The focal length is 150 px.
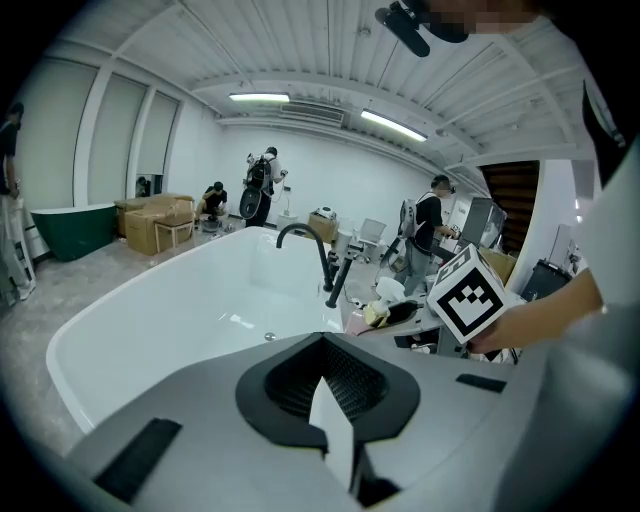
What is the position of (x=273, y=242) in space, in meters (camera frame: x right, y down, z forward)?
(-0.420, -0.129, 1.317)

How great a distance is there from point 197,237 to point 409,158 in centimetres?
458.1

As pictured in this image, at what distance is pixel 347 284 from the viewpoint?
2.10 meters

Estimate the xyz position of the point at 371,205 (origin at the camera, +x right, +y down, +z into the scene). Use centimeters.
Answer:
(129.5, -130.6, 361.6)

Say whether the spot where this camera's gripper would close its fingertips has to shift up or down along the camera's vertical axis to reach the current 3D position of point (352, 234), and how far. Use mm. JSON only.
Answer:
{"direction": "up", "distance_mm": 577}

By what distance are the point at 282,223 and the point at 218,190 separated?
58.69 inches

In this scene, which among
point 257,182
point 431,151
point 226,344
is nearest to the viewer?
point 226,344

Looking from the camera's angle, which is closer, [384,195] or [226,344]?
[226,344]

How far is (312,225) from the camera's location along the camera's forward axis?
3146 millimetres

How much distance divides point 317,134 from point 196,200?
349.7cm

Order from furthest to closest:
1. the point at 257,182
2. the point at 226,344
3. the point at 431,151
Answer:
the point at 431,151
the point at 257,182
the point at 226,344

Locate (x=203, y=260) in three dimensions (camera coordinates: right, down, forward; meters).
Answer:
(-0.631, 0.019, 0.700)

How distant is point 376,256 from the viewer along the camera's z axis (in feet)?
11.42

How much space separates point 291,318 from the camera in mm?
1047

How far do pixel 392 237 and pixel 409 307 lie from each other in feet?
13.56

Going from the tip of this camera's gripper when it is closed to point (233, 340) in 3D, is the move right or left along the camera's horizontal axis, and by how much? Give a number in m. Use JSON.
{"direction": "left", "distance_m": 0.509}

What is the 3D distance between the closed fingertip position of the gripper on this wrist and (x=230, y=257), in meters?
1.06

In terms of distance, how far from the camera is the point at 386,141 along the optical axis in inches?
118.54

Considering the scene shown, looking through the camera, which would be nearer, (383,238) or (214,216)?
(214,216)

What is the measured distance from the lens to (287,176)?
3.50 meters

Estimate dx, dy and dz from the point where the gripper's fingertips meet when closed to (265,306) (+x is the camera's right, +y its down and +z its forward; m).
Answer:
(-0.423, 0.323, 0.968)

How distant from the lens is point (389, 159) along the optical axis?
3.16m

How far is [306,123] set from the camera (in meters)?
2.63

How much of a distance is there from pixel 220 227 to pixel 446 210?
5.73 m

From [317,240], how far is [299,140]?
12.571 ft

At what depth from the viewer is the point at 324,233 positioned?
318.2cm
